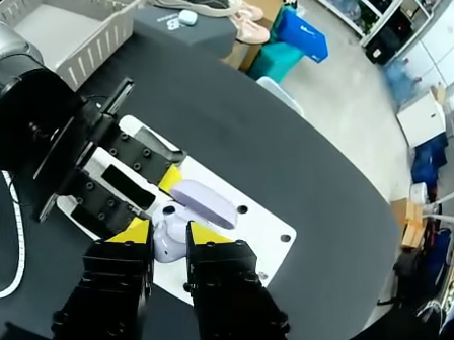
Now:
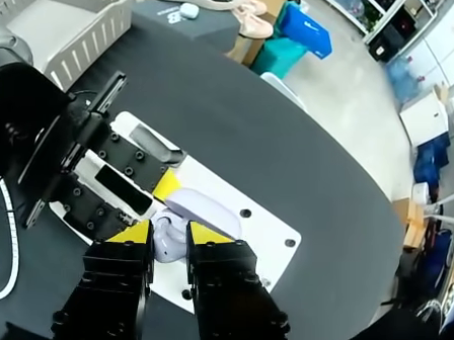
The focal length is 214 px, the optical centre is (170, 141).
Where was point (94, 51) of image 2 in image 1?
[98, 57]
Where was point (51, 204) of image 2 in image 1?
[59, 201]
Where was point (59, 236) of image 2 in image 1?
[65, 232]
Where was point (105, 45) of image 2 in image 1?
[109, 51]
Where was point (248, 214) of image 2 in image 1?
[245, 210]
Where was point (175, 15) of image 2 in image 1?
[174, 22]
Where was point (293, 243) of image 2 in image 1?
[288, 238]
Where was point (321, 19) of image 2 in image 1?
[318, 23]
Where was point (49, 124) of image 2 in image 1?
[64, 125]
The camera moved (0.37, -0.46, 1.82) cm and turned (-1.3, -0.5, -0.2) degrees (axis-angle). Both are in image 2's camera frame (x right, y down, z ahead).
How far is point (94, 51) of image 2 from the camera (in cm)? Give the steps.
In image 1: (98, 57)
Lens distortion: too large to triangulate
Depth ≈ 29.2 cm
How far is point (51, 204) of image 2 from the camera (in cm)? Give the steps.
In image 1: (59, 201)
Lens distortion: too large to triangulate
Depth ≈ 23.0 cm
